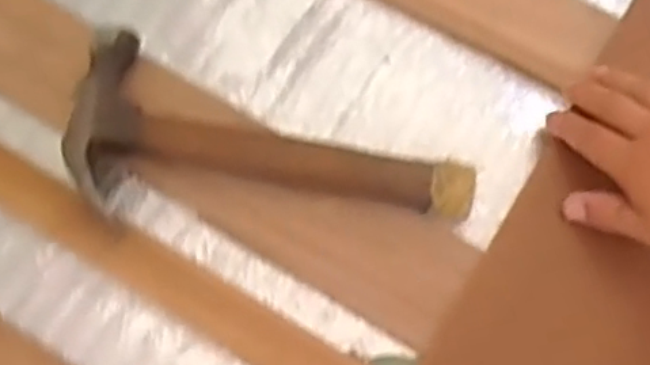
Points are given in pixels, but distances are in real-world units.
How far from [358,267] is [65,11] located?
0.980 feet

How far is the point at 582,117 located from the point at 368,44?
6.52 inches

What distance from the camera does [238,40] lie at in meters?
0.62

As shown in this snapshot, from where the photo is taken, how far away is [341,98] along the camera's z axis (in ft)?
1.94

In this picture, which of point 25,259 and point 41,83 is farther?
point 41,83

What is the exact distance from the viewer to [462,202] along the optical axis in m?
0.54

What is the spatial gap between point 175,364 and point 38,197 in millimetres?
154

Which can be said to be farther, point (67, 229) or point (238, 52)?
point (238, 52)

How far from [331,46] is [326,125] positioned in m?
0.07

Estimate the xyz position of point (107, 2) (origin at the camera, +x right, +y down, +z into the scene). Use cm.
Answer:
(-16.7, -13.9, 62.5)

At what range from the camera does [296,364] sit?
0.52 meters

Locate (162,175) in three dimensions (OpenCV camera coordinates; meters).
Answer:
(-0.113, -0.005, 0.561)

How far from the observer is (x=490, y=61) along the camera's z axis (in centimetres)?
60.6

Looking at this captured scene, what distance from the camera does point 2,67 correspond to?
60.1cm

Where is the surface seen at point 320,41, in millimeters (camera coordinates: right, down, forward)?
(-3, -106, 614)

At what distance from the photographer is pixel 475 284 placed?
1.736 feet

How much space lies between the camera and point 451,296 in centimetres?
52.9

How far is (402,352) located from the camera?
520 mm

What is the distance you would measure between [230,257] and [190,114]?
0.337 feet

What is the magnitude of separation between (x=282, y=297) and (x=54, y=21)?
27.8cm
